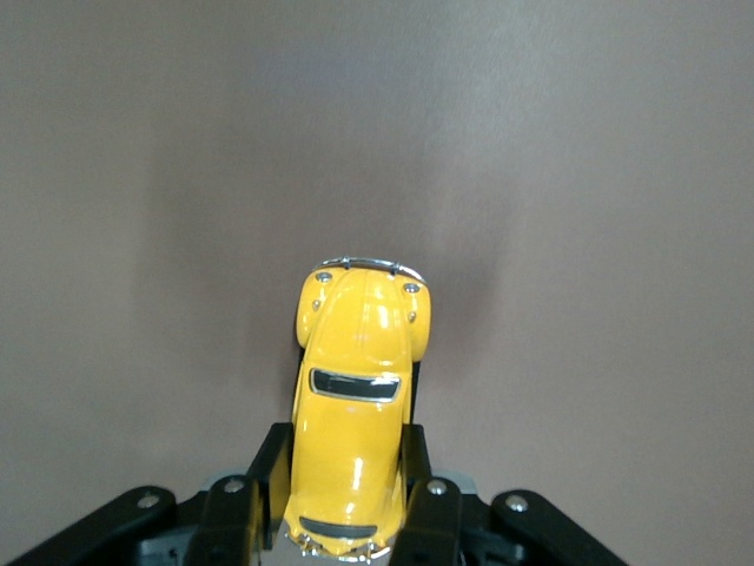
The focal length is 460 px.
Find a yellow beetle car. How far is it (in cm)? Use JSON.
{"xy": [365, 309], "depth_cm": 14.8}
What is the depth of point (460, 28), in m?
0.165
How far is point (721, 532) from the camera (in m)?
0.178
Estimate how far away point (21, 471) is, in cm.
16.9
